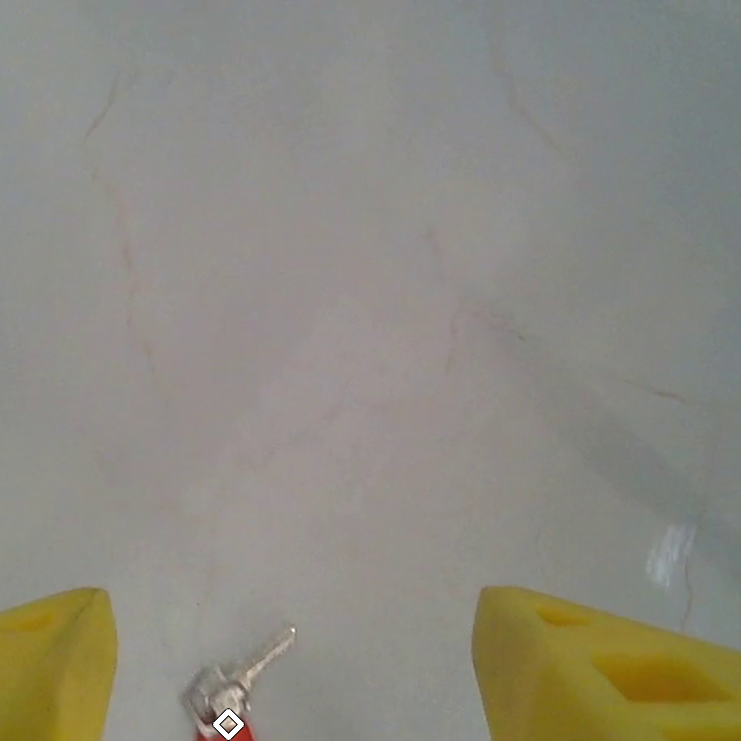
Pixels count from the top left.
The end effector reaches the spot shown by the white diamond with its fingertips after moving twenty-four millimetres left, one hundred fifty-two millimetres down and ninety-three millimetres forward.
